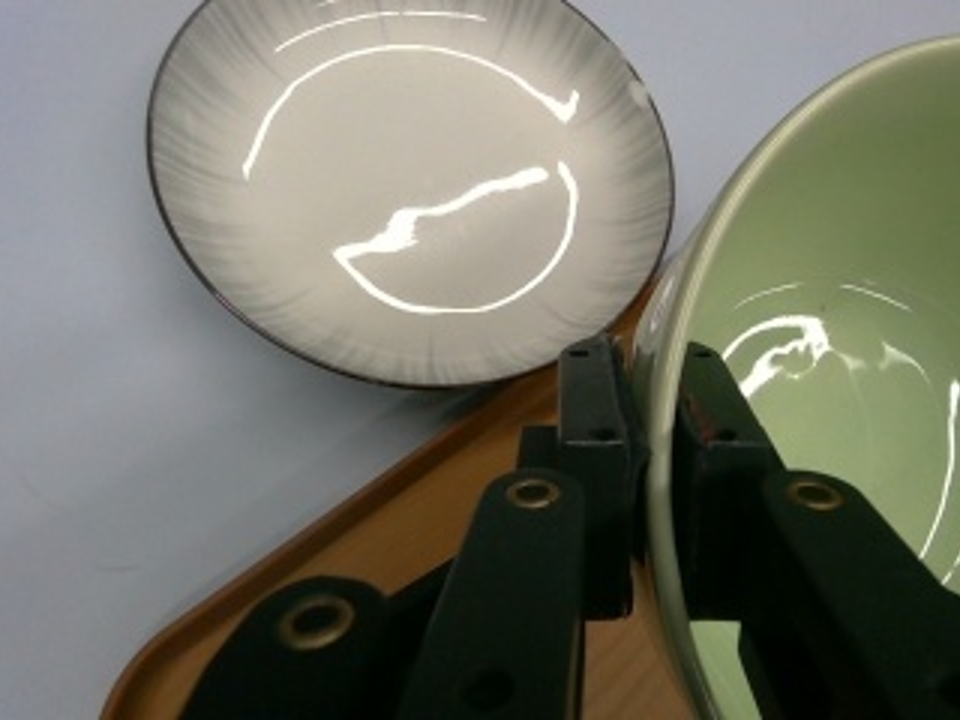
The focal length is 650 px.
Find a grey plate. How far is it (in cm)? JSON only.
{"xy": [400, 181], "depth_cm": 25.0}
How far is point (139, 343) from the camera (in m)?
0.213
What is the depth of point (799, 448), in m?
0.170
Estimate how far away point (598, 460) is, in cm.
7.8
